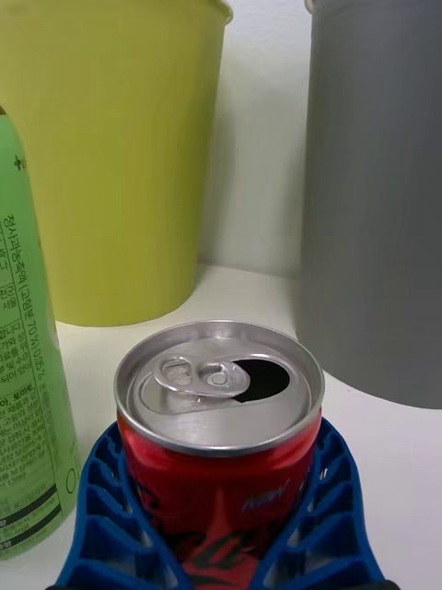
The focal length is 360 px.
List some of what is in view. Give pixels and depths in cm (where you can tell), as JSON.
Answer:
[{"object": "label", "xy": [28, 369], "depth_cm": 12.0}, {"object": "red can", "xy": [219, 433]}]

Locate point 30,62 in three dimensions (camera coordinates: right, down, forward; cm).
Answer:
(-10.8, -13.3, 20.4)

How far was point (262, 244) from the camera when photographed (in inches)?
16.30

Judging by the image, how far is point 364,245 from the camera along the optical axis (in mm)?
211

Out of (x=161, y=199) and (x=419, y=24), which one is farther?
(x=161, y=199)

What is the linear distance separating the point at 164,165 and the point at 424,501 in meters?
0.256

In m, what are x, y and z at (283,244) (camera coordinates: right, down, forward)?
(0.071, -0.057, 0.407)

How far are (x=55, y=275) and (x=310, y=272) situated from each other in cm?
19.5

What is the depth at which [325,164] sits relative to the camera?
21.8 cm

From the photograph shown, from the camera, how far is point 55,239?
265 mm

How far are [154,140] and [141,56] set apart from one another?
0.049 meters

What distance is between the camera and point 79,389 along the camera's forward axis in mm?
236

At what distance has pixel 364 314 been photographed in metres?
0.229

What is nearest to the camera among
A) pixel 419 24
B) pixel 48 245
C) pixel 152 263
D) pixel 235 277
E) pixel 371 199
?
pixel 419 24

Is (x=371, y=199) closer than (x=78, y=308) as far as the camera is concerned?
Yes

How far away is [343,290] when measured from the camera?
0.235m

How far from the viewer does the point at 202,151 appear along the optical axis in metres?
0.288

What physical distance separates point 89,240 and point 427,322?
9.11 inches
